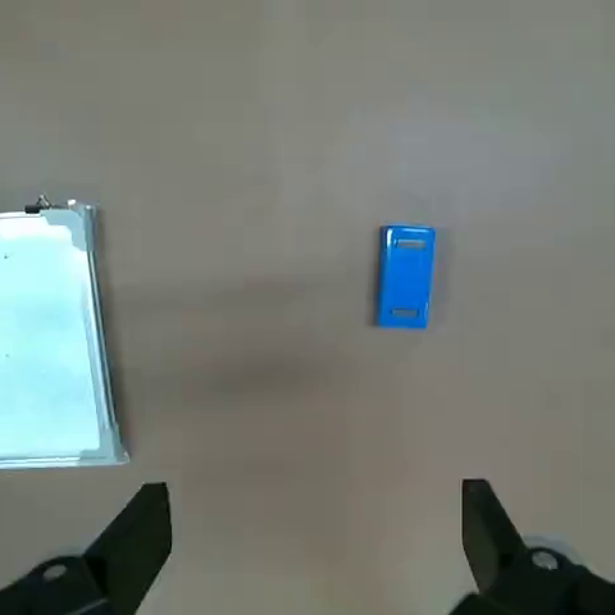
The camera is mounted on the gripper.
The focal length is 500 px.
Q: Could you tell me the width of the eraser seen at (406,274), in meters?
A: 0.058 m
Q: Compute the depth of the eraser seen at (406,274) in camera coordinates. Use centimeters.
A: 51.9 cm
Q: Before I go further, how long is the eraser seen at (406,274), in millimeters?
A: 108 mm
